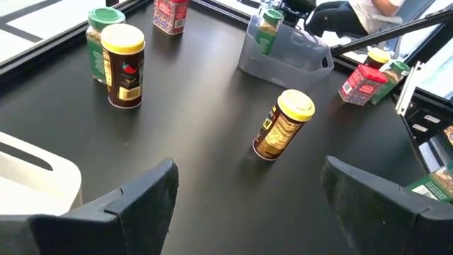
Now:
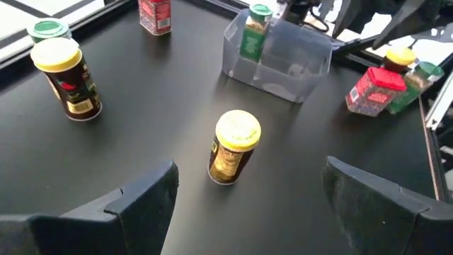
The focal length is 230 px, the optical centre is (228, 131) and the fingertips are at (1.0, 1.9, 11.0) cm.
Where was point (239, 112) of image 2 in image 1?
[293, 91]
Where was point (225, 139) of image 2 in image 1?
[291, 110]
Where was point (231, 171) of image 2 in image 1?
[284, 143]
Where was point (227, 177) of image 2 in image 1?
[277, 151]
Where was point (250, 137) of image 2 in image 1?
[310, 109]
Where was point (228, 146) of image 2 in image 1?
[294, 116]
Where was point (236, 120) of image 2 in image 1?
[295, 97]
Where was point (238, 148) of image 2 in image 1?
[301, 118]
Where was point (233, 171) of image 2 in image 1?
[285, 143]
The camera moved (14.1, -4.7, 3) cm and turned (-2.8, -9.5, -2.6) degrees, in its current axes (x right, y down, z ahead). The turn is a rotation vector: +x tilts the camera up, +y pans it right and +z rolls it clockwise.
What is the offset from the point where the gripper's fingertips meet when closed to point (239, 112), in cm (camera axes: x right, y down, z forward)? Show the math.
In image 1: (293, 91)
Lens distortion: small
With the camera's turn undone = (293, 91) rotated by (2.8, 9.5, 2.6) degrees = (340, 80)
Shift in x = 340 - 239 = 101 px
Pixels from centre = 340 - 228 = 112 px
Depth = (focal length × move right - pixels from centre × move ahead) / shift = (230 × 14.1 - 112 × 3) / 101 = (3243 - 336) / 101 = 2907 / 101 = 28.8 cm
Right of the camera = (x - centre x) × depth / focal length = (239 - 228) × 28.8 / 230 = 1.4 cm
Down from the camera = (y - centre y) × depth / focal length = (112 - 131) × 28.8 / 230 = -2.4 cm
Offset = (right, down, depth) - fingertips = (1.4, -2.4, 28.8) - (1.0, 1.9, 11.0) = (0.4, -4.3, 17.8) cm
Is that point where the fingertips would close? no
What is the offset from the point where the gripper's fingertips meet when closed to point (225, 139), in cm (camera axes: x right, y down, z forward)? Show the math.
In image 1: (291, 110)
Lens distortion: small
With the camera's turn undone = (291, 110) rotated by (2.8, 9.5, 2.6) degrees = (336, 101)
Shift in x = 336 - 225 = 111 px
Pixels from centre = 336 - 228 = 108 px
Depth = (focal length × move right - pixels from centre × move ahead) / shift = (230 × 14.1 - 108 × 3) / 111 = (3243 - 324) / 111 = 2919 / 111 = 26.3 cm
Right of the camera = (x - centre x) × depth / focal length = (225 - 228) × 26.3 / 230 = -0.3 cm
Down from the camera = (y - centre y) × depth / focal length = (139 - 131) × 26.3 / 230 = 0.9 cm
Offset = (right, down, depth) - fingertips = (-0.3, 0.9, 26.3) - (1.0, 1.9, 11.0) = (-1.3, -1.0, 15.3) cm
Is that point where the fingertips would close? no
